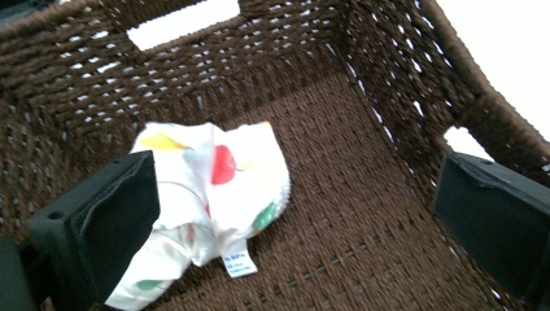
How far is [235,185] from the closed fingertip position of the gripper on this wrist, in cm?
9.5

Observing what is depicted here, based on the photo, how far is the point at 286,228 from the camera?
21.9 cm

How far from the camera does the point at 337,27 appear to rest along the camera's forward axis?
0.252 m

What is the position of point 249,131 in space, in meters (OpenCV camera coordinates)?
(-0.020, -0.019, 0.227)

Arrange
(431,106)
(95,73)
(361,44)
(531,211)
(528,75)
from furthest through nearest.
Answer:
(528,75) > (361,44) > (95,73) > (431,106) > (531,211)

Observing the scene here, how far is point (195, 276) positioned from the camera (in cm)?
20.8

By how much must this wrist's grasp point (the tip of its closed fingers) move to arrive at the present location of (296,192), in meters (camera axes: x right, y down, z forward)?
(0.007, 0.028, 0.118)

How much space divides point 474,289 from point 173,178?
224 mm

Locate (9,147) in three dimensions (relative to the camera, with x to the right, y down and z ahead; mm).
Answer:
(-154, -5, 162)

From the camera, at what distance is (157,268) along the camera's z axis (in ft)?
0.584

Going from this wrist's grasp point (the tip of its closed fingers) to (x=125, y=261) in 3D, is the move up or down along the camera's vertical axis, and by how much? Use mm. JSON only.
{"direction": "down", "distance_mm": 25}

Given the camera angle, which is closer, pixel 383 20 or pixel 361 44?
pixel 383 20

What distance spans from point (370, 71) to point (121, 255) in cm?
21.7

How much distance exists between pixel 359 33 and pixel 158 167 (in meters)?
0.178

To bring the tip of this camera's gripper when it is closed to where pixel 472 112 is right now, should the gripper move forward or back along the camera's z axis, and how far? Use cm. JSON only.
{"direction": "forward", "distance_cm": 2.7}

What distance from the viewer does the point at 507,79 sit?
262 mm

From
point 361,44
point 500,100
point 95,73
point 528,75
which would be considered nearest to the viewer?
point 500,100

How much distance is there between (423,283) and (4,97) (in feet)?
1.001

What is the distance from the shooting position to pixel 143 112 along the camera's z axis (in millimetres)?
252

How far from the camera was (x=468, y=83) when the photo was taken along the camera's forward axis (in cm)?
13.5

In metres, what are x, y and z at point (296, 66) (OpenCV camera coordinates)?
(0.020, -0.085, 0.267)

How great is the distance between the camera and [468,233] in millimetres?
78

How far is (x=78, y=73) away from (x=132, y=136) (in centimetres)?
7.2

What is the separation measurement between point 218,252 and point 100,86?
148 millimetres

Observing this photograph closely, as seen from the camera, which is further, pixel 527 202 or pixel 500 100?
pixel 500 100

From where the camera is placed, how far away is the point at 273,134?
0.227 metres

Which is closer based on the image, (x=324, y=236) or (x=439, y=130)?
(x=439, y=130)
